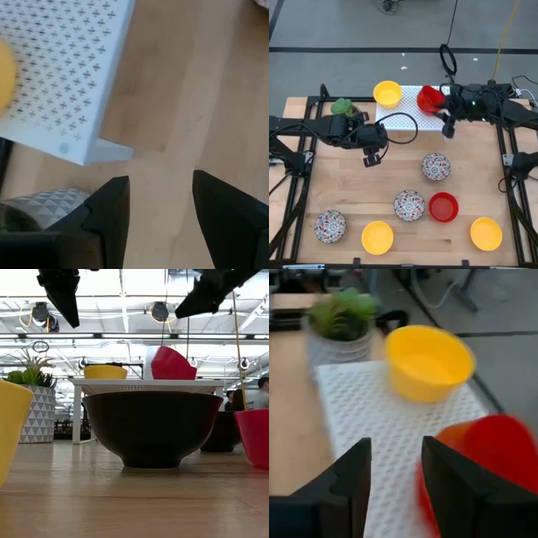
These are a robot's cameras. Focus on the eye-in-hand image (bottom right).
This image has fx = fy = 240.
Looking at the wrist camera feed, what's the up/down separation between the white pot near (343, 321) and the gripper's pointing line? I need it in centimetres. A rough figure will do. 4 centimeters up.
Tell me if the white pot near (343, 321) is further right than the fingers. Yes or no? No.
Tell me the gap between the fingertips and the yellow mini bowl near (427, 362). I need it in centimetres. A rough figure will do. Roughly 28 centimeters.
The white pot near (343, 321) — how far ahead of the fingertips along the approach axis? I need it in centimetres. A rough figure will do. Roughly 33 centimeters.
